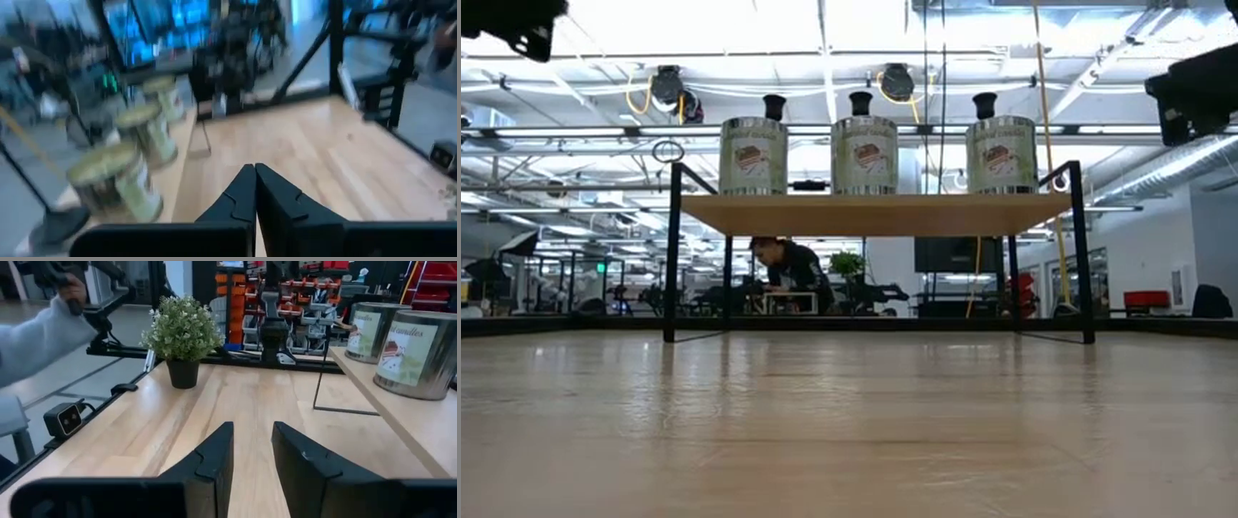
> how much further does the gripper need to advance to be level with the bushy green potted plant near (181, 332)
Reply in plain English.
For the fingertips to be even with the bushy green potted plant near (181, 332), the arm must advance 421 mm.
